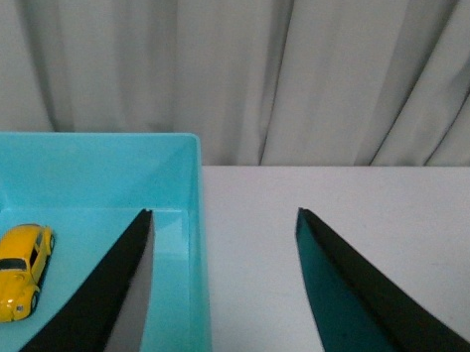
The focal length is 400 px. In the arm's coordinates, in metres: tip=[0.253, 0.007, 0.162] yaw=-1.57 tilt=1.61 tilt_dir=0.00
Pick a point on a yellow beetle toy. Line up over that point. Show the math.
Yellow beetle toy: at (17, 271)
Spot straight below the gripper: below the image
Gap right in the image ≈ -0.151 m
Gap up in the image ≈ 0.174 m
Image right, in the arm's axes = (cos(yaw), sin(yaw)) = (cos(-1.57), sin(-1.57)) = (0.001, -1.000)
Image up, in the arm's axes = (-sin(yaw), cos(yaw)) = (1.000, 0.001)
Move = gap right × image right + gap up × image up = -0.151 × (0.001, -1.000) + 0.174 × (1.000, 0.001) = (0.174, 0.151) m
New position = tip + move = (0.253, 0.007) + (0.174, 0.151) = (0.427, 0.158) m
Length of the move = √(0.174² + 0.151²) = 0.230 m
Lined up before the move (within 0.02 m)? 0.230 ≥ 0.02, so no
